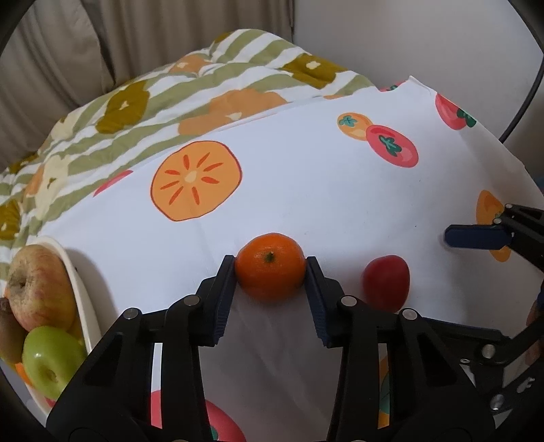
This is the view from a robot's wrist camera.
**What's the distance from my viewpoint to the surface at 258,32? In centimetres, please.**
~67.1 centimetres.

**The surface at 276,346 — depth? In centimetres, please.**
~10.3 centimetres.

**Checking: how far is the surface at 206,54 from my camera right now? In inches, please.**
~30.5 inches.

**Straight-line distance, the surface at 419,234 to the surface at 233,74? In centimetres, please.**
~65.1 centimetres.

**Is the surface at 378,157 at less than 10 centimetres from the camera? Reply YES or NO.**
NO.

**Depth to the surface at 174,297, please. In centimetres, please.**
~11.8 centimetres.

